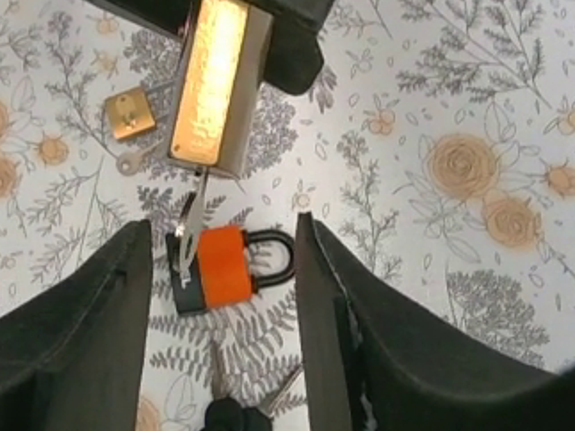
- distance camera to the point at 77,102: 43.8 cm
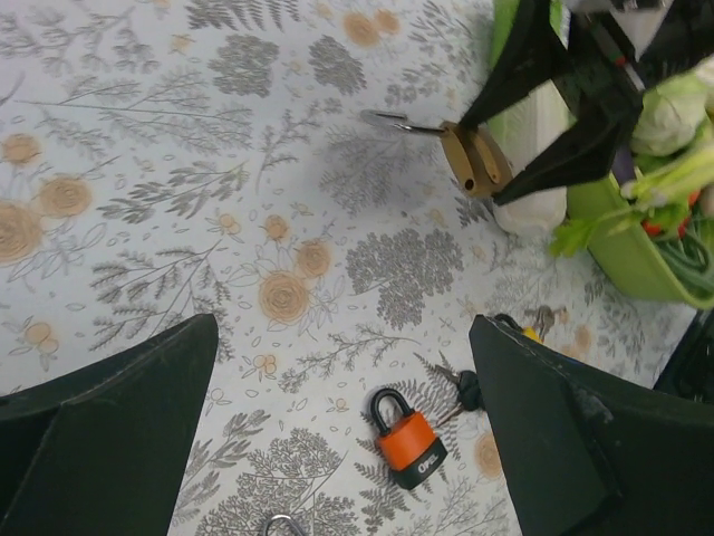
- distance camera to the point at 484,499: 37.8 cm
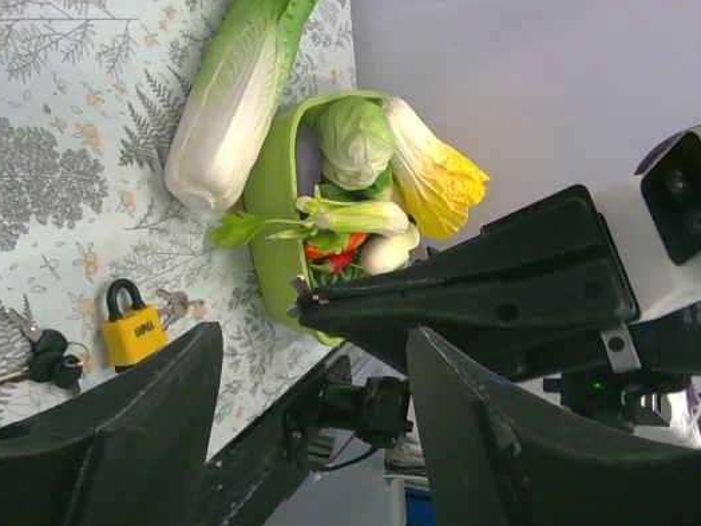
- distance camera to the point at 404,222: 73.0 cm
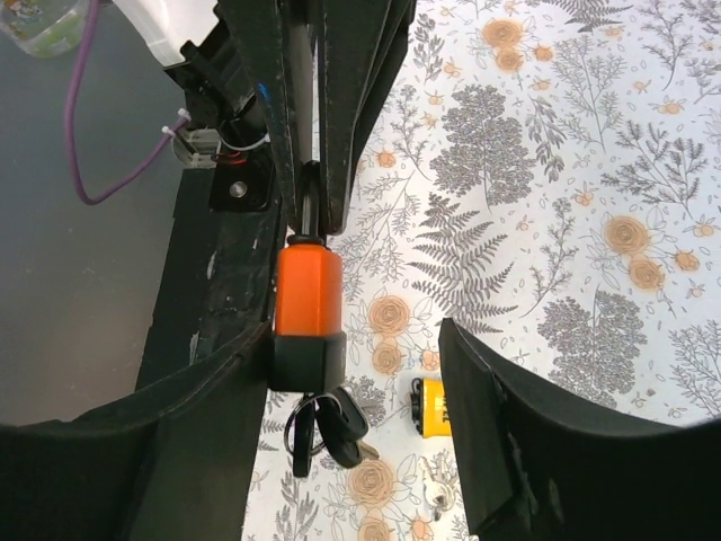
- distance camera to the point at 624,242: 41.4 cm
